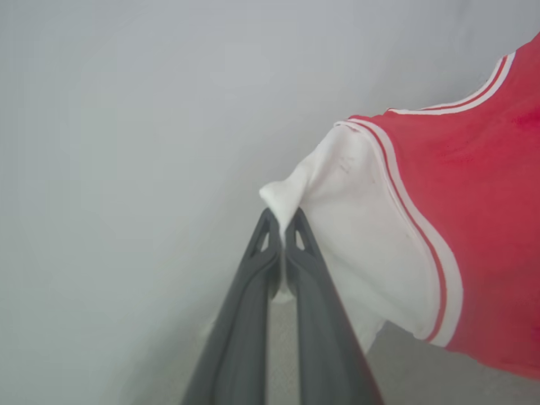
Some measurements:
Compute the depth of the spot at [208, 228] in camera coordinates. I need it in cm. Roughly is fine.
~56 centimetres
The spot at [341, 76]: less than 20 centimetres from camera? Yes or no?
No
Estimate how far from the lens the spot at [101, 244] is. I need it in cm. Roughly is fine.
~50 centimetres
Compare the depth of the spot at [157, 273] and the spot at [244, 31]. Which is farther?
The spot at [157, 273]
Where along the depth axis is the spot at [120, 260], counting from the camera? I need it in cm. Roughly is fine.
~53 centimetres
The spot at [341, 76] to the spot at [120, 260], how far? I need it in cm. Roughly is fine.
~52 centimetres
The spot at [9, 307] is how far from the camera? I need it in cm. Roughly is fine.
~49 centimetres
